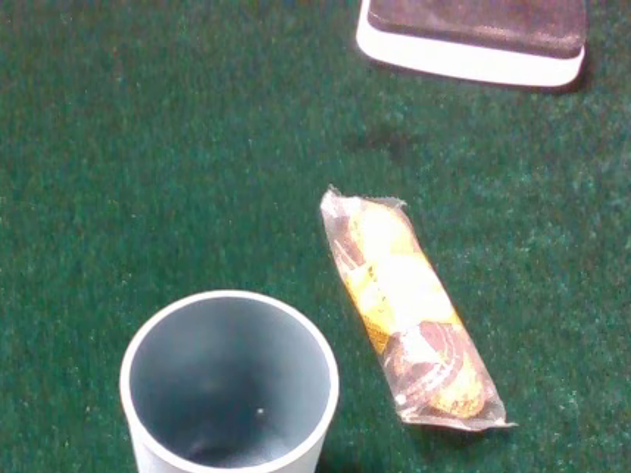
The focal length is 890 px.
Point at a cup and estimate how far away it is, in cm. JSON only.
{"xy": [230, 378], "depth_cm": 35.4}
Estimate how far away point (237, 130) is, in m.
0.501
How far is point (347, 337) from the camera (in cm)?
43.1
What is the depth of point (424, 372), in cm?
38.4
